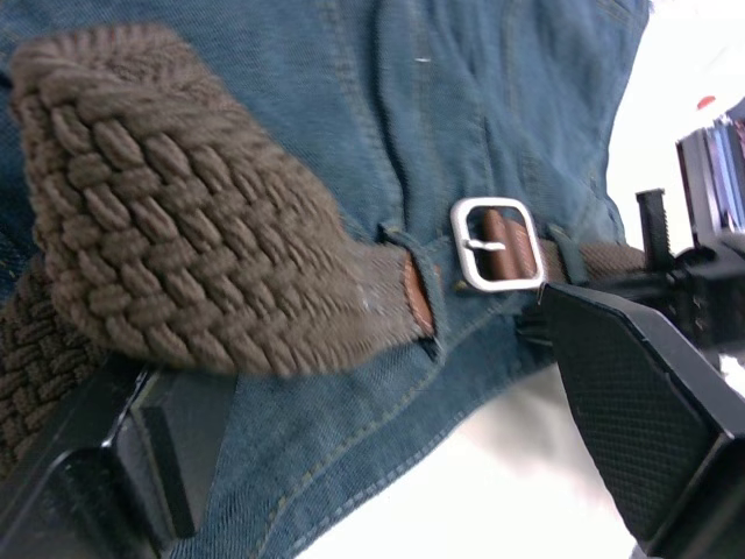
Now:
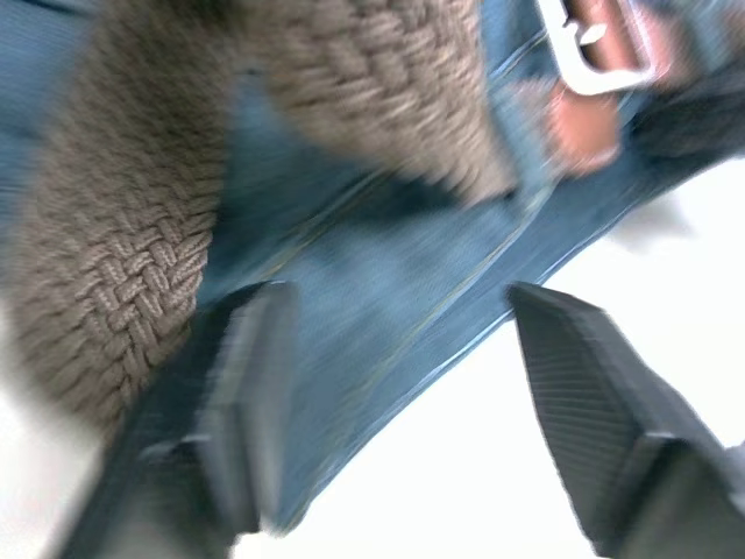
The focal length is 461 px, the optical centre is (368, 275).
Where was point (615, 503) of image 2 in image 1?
on the gripper
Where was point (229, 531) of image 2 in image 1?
on the gripper
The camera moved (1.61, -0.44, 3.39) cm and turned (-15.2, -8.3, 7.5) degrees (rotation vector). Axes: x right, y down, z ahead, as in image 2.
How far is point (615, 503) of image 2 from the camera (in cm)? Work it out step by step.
Match in image 1: it moves with the camera, so can't triangulate
Depth by eye ~ 6.3 cm
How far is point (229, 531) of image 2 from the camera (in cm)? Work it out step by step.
Match in image 1: it moves with the camera, so can't triangulate
Depth by eye ~ 6.3 cm
